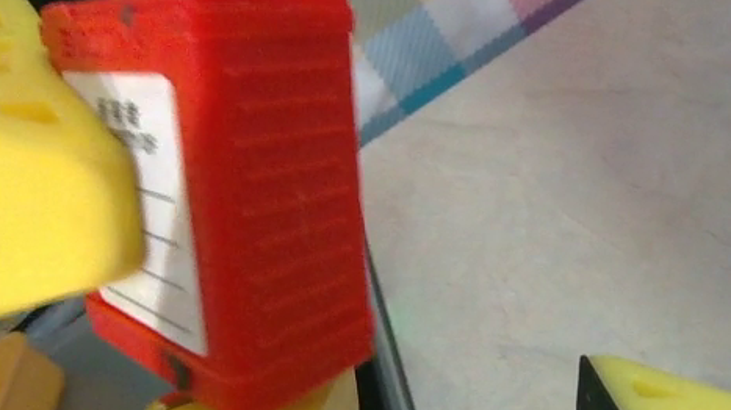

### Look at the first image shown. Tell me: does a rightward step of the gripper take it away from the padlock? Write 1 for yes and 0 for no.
1

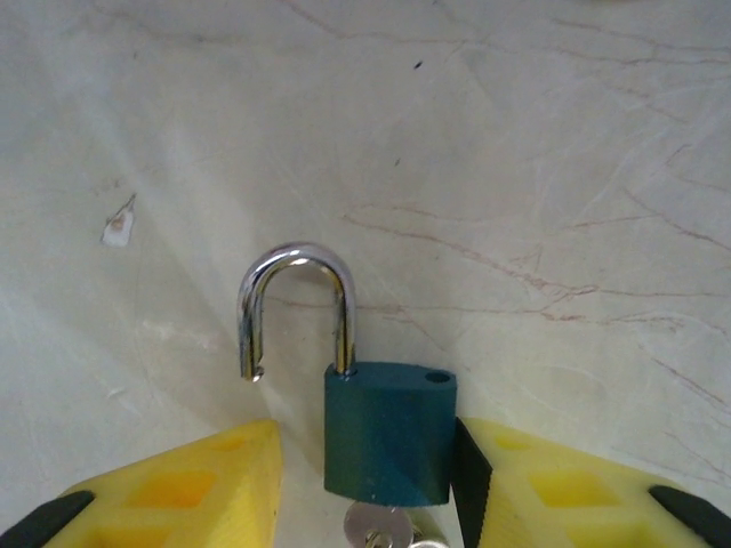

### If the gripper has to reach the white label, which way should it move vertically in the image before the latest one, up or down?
up

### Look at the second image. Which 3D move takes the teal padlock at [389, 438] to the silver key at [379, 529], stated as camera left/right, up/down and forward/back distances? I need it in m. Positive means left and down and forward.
+0.001, +0.023, +0.011

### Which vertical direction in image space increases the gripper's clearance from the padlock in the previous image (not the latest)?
down

